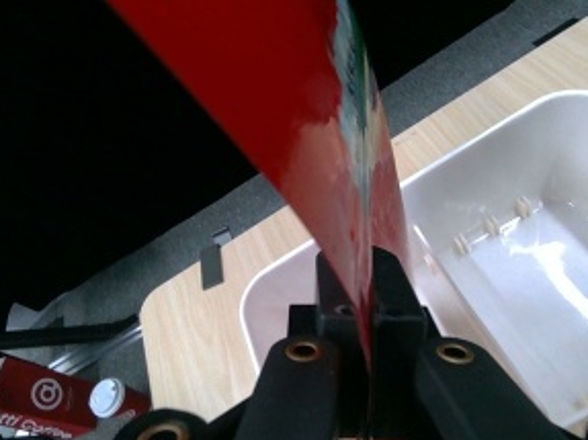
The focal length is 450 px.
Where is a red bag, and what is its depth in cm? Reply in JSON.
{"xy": [29, 398], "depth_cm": 106.4}
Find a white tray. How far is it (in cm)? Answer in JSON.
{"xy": [576, 217], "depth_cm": 30.2}
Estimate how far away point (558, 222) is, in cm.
30.6
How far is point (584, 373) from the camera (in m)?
0.256
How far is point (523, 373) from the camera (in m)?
0.270
